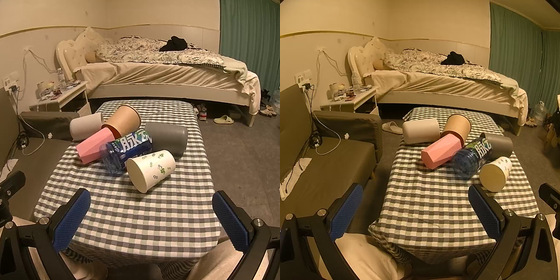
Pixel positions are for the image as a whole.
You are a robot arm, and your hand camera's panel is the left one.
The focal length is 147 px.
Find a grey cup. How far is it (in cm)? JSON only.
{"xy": [168, 138], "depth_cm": 33.3}
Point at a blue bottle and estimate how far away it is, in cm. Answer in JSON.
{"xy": [128, 148], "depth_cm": 30.1}
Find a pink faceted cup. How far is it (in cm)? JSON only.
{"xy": [94, 146], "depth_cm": 32.7}
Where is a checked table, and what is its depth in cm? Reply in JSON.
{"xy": [142, 216], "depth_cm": 24.6}
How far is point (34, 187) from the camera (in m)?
0.51
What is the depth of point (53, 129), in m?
0.76
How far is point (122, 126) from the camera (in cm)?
36.5
